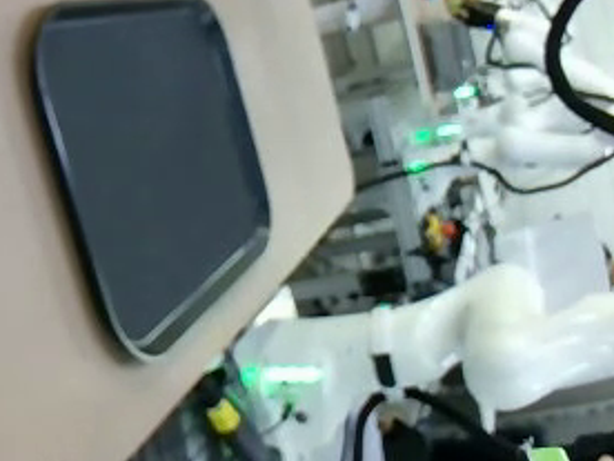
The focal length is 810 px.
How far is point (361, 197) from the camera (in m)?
2.60
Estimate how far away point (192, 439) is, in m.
0.90
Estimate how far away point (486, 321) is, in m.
0.96
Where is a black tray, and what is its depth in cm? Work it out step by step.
Position in the image: (136, 85)
Opposite edges: (110, 0), (200, 313)
Apparent size = √((200 - 110)² + (313 - 0)²) = 326 px
Real size ≈ 26.0 cm
Depth = focal length · real size / apparent size = 810 · 26.0 / 326 = 64.6 cm
